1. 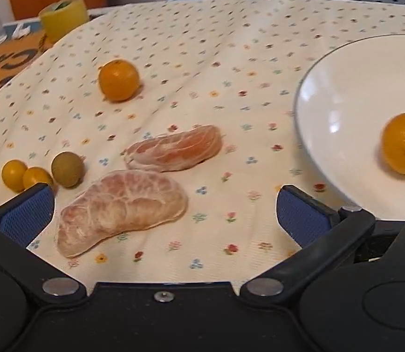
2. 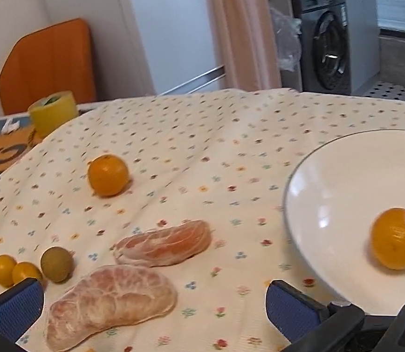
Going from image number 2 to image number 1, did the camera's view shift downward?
Yes.
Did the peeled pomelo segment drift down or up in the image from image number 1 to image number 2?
Down.
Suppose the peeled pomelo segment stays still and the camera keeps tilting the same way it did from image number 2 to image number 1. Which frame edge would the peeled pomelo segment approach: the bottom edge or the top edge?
The top edge.
